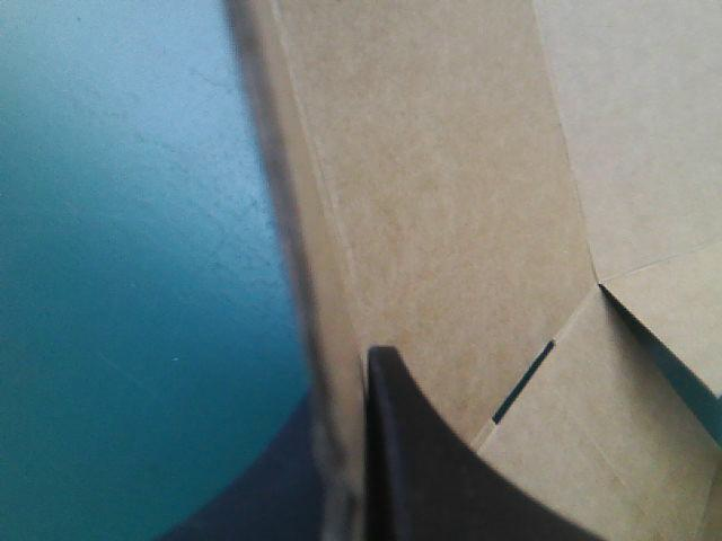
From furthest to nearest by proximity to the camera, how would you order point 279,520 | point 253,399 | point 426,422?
point 253,399 → point 426,422 → point 279,520

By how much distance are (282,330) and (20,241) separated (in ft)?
0.506

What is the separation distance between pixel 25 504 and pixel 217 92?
245 millimetres

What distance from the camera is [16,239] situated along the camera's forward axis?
0.313 meters

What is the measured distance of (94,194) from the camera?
1.026ft

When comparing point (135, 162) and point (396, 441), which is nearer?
point (396, 441)

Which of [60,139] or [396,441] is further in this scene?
[60,139]

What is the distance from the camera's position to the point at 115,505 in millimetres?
296

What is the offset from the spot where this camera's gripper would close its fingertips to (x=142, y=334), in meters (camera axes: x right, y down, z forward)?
(-0.117, 0.018, 0.184)

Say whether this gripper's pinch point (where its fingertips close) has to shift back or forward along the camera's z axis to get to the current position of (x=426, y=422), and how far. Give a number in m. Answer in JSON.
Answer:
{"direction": "back", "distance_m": 0.034}

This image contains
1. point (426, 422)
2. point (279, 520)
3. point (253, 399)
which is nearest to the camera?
point (279, 520)

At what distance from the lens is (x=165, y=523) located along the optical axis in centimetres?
29.4

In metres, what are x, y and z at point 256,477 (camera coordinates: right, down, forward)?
(-0.013, 0.030, 0.072)

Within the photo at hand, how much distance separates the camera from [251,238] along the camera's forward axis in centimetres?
30.6

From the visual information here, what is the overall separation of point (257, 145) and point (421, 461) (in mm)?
259

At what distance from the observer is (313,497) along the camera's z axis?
67 millimetres

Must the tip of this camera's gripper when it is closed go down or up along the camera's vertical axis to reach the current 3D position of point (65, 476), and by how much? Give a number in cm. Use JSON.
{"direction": "down", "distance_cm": 9.3}

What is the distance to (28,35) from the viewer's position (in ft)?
1.065

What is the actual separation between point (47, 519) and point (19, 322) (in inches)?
4.15

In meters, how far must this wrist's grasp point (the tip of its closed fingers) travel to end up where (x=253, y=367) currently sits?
0.191

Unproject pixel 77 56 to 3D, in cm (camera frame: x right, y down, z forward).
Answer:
(-15.9, -10.6, 32.2)

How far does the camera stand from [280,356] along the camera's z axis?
299mm

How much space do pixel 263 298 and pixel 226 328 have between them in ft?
0.085

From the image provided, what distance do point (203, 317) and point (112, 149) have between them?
0.108 meters

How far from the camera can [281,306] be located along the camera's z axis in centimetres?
30.1

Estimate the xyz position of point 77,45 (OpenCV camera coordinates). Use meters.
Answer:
(-0.160, -0.113, 0.323)

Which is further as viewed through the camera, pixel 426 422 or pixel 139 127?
pixel 139 127
